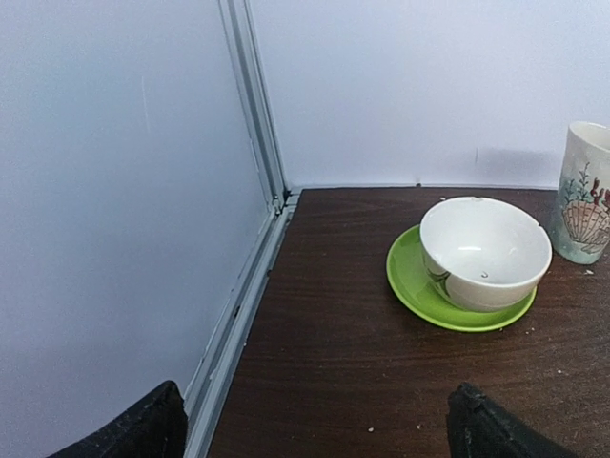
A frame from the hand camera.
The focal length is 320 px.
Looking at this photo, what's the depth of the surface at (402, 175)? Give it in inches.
around 18.3 in
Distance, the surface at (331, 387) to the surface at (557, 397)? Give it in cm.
around 18.4 cm
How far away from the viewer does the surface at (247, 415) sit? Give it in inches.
around 8.6 in
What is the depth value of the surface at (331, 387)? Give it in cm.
around 23.1 cm
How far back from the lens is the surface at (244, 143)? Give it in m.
around 0.413 m
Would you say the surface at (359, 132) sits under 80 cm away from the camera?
yes
